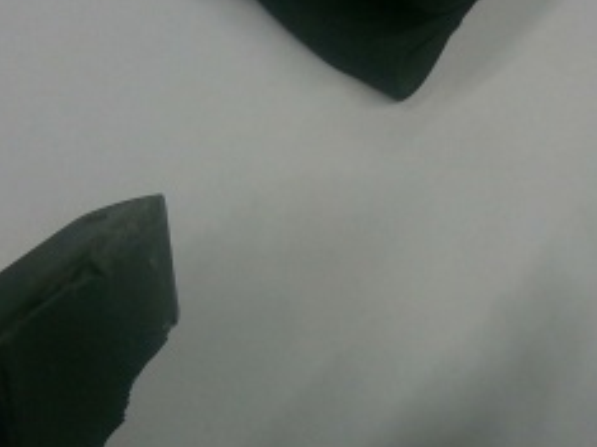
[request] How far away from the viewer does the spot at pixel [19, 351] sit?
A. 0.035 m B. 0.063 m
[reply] B
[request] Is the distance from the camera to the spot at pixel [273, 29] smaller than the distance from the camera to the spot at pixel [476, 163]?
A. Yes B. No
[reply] B
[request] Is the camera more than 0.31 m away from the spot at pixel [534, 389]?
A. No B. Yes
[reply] A
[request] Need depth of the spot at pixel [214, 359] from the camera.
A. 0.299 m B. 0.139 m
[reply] B
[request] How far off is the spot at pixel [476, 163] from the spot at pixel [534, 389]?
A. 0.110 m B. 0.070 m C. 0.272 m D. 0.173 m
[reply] B
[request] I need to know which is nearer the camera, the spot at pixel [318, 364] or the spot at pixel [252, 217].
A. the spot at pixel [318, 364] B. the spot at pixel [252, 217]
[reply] A
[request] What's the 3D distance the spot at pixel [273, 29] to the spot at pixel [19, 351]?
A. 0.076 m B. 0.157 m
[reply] B
